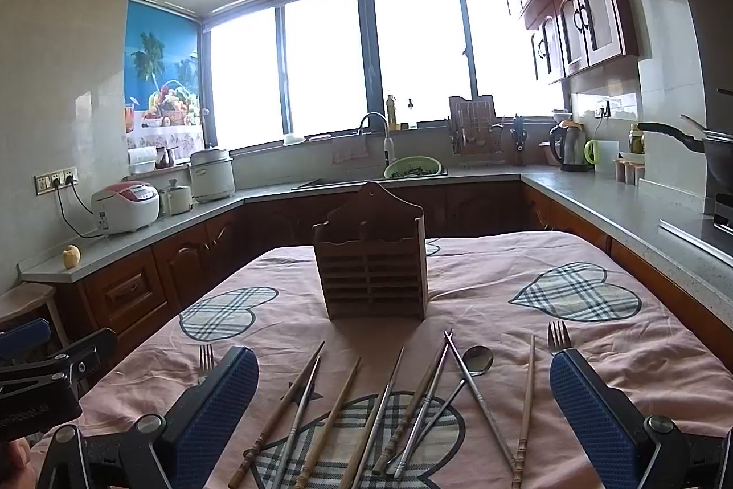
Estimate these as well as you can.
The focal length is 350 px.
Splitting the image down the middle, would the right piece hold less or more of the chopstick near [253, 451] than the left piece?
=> Less.
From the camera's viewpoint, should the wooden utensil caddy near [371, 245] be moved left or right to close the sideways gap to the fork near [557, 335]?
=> Right.
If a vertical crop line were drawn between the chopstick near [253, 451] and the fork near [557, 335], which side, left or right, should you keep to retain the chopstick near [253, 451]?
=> Left.
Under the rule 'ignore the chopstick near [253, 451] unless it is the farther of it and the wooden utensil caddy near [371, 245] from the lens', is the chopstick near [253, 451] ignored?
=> Yes.
